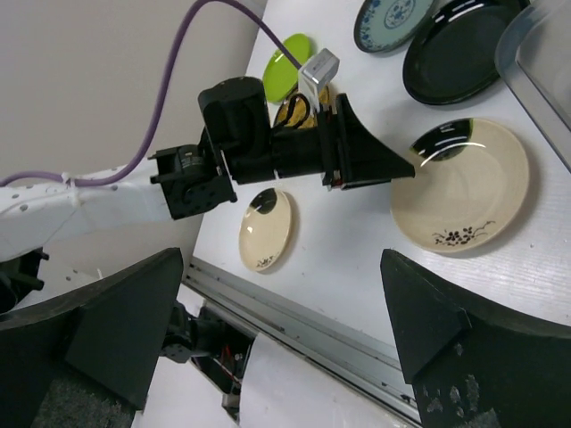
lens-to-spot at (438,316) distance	0.09 m
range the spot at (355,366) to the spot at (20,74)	0.80 m
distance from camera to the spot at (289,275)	0.56 m
